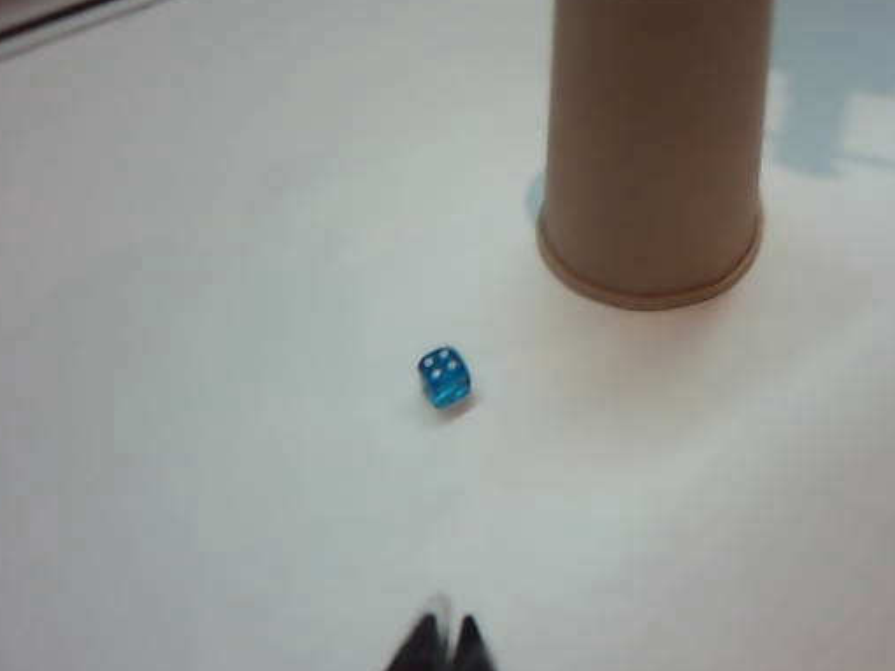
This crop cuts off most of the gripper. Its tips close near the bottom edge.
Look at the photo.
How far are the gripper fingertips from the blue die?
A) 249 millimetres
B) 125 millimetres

B

